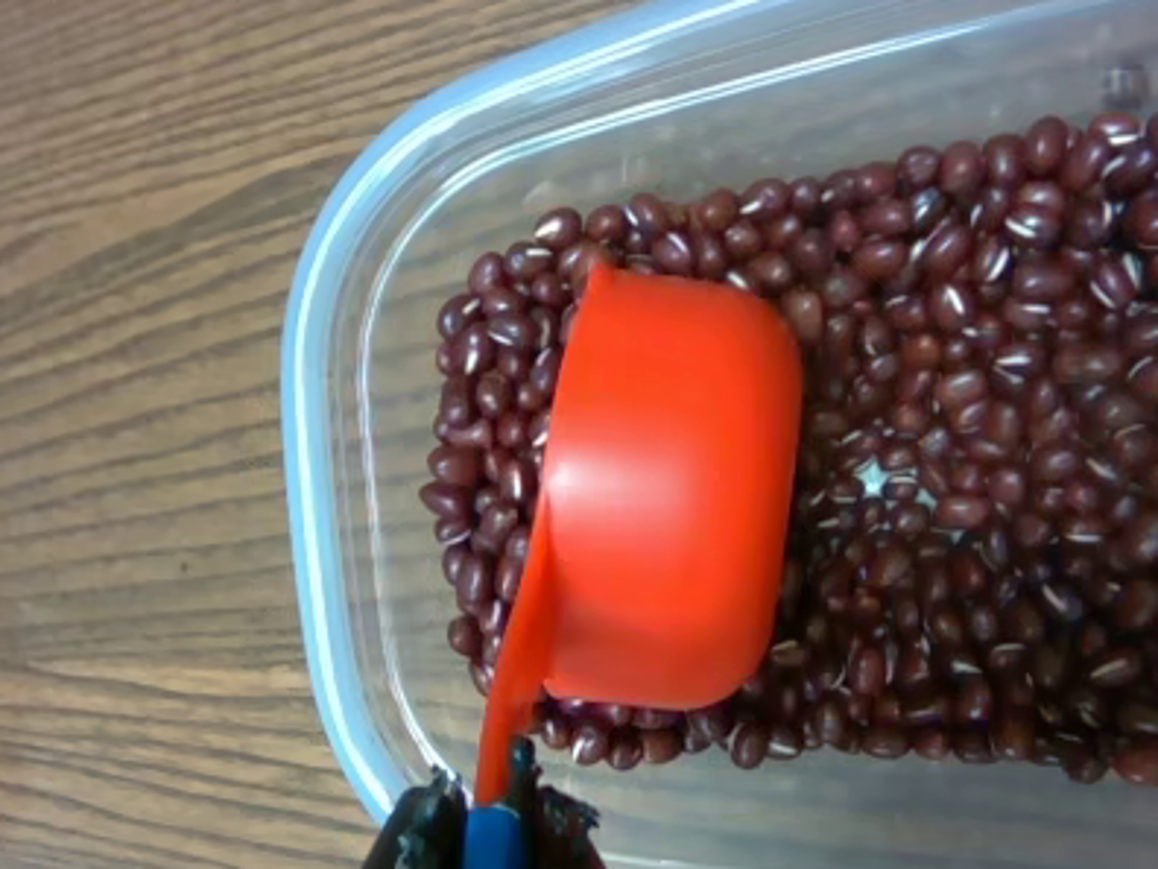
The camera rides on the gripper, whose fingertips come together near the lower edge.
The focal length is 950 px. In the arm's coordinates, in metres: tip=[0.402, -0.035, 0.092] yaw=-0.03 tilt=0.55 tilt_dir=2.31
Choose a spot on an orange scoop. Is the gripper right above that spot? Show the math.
Orange scoop: at (668, 463)
Spot straight below the gripper: (664, 696)
Gap right in the picture ≈ 0.008 m
Gap up in the picture ≈ 0.037 m
Picture right, in the arm's axes = (cos(yaw), sin(yaw)) = (cos(-0.03), sin(-0.03)) = (1.000, -0.030)
Picture up, in the arm's axes = (-sin(yaw), cos(yaw)) = (0.030, 1.000)
Move = gap right × picture right + gap up × picture up = 0.008 × (1.000, -0.030) + 0.037 × (0.030, 1.000) = (0.009, 0.037) m
Goal = tip + move = (0.402, -0.035) + (0.009, 0.037) = (0.411, 0.002) m
Distance to move = √(0.009² + 0.037²) = 0.038 m
Lined up (within 0.02 m)? 0.038 ≥ 0.02, so no
